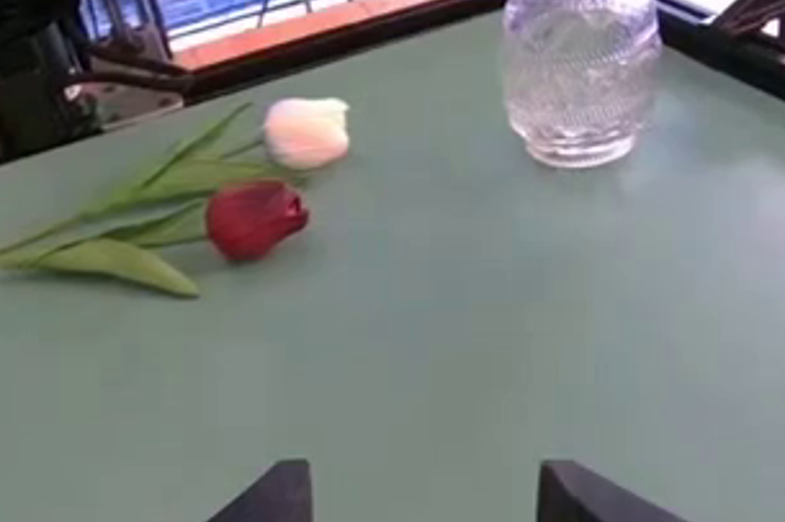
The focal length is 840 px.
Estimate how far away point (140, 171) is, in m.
0.454
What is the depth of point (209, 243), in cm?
40.7
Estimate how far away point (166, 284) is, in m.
0.373
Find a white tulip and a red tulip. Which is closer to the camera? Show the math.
White tulip: at (304, 132), depth ≈ 43.1 cm
Red tulip: at (253, 217), depth ≈ 37.5 cm
Depths: 37.5 < 43.1
Closer: red tulip
